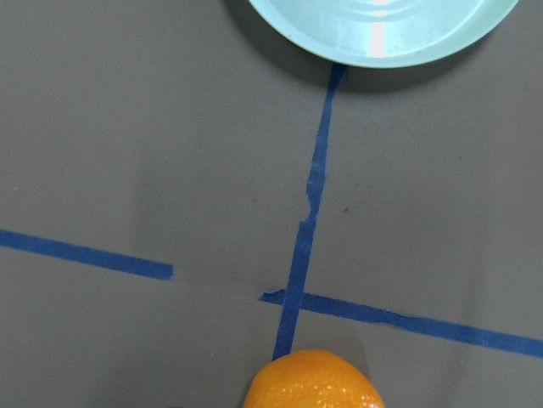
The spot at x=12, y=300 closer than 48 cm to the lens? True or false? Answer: True
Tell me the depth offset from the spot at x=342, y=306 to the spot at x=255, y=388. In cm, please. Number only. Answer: -3.5
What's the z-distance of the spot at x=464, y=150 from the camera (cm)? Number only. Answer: 23.3
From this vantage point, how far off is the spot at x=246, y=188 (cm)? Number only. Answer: 23.4
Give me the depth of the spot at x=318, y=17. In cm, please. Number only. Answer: 23.2
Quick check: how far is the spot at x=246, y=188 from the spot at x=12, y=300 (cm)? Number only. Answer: 15.4
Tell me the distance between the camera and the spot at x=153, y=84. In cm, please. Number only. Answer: 23.8
